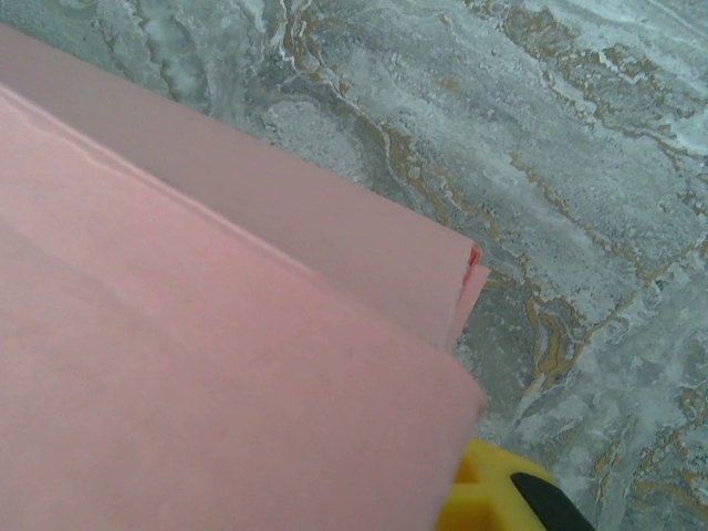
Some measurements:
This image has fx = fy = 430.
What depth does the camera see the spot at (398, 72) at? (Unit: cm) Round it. About 20 centimeters.
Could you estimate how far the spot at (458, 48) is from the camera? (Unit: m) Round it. About 0.21 meters.
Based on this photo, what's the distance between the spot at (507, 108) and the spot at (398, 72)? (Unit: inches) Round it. About 2 inches.
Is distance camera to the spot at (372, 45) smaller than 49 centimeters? Yes.
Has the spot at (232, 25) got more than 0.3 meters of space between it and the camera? No.
